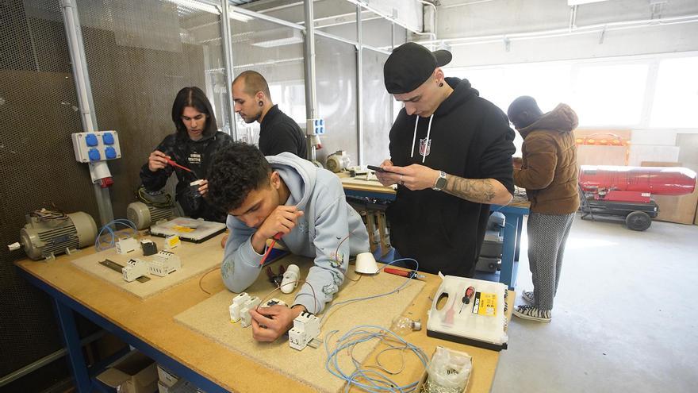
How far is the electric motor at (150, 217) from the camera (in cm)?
192.3
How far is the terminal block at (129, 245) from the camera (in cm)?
160.4
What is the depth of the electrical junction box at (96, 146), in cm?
181.9
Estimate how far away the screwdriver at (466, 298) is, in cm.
105.2
